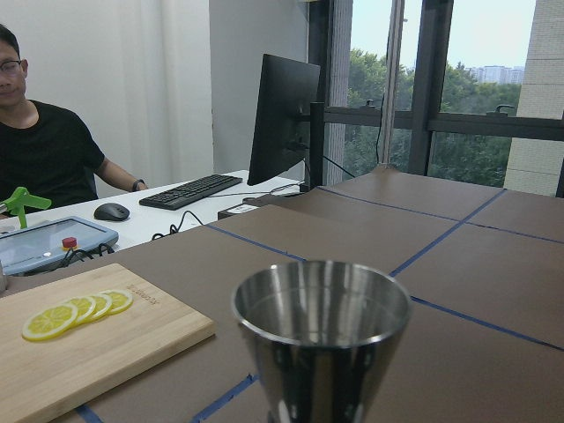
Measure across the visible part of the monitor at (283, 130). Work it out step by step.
Real size ~ 31.4 cm
Edge pixels: (278, 174), (292, 60)
Size in pixels = sqrt((292 - 278)**2 + (174 - 60)**2) = 115 px
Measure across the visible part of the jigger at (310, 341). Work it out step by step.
Real size ~ 3.7 cm
Edge pixels: (246, 341), (397, 341)
Size in pixels = 397 - 246 = 151 px
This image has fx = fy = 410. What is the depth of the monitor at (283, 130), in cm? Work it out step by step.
Distance = focal length * real size / size in pixels = 410 * 31.4 / 115 = 111.9 cm
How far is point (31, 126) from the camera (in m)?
1.464
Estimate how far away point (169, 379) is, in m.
0.412
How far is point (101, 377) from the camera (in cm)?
38.7
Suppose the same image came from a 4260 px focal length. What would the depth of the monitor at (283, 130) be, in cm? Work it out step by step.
Distance = focal length * real size / size in pixels = 4260 * 31.4 / 115 = 1163.2 cm
